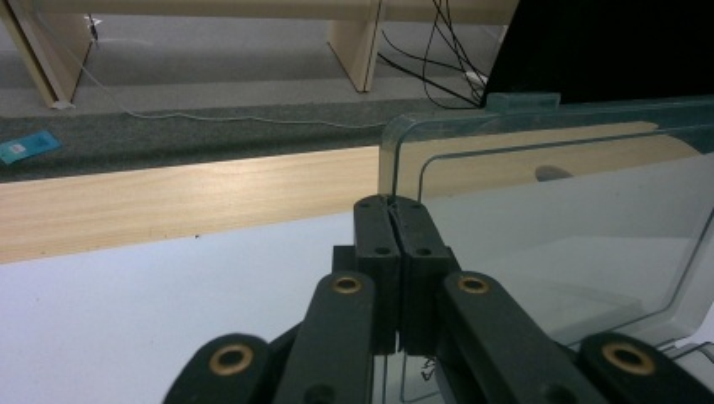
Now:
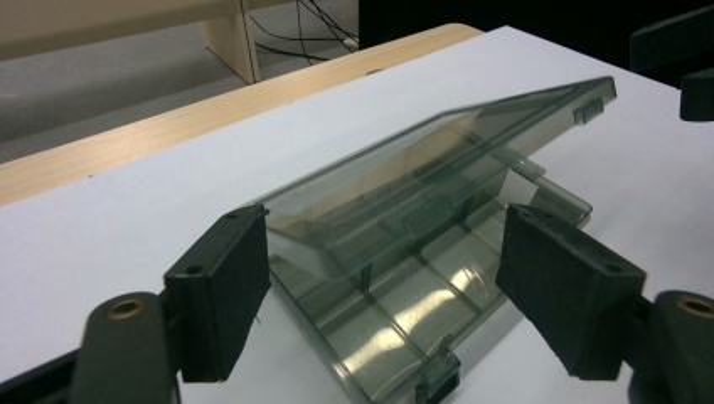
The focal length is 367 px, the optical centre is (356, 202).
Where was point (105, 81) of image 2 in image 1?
[227, 51]
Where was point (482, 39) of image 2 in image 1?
[692, 162]
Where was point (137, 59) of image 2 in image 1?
[261, 37]
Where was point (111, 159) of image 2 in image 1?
[224, 202]
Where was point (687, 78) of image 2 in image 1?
out of view
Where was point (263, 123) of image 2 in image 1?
hidden
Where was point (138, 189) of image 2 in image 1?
[248, 276]
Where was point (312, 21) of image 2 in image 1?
[439, 44]
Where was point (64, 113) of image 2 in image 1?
[184, 72]
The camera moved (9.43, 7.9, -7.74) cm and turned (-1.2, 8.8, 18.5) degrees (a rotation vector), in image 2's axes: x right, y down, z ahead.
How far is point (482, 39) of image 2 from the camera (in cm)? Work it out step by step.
In image 1: (692, 162)
Lens distortion: small
With the camera's turn undone = (692, 162) rotated by (1.2, -8.8, -18.5) degrees = (576, 74)
Disparity in x = 576 - 482 = 94 px
Pixels from centre = 576 - 356 = 220 px
Depth = (focal length * move right - pixels from centre * move ahead) / disparity = (367 * 9.43 - 220 * (-7.74)) / 94 = (3460.81 - (-1702.8)) / 94 = 5163.61 / 94 = 54.9 cm
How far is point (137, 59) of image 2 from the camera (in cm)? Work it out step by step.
In image 1: (261, 37)
Lens distortion: small
With the camera's turn undone = (261, 37) rotated by (1.2, -8.8, -18.5) degrees = (144, 68)
Disparity in y = 68 - 59 = 9 px, too small to triangulate
Depth by eye: about 192.0 cm
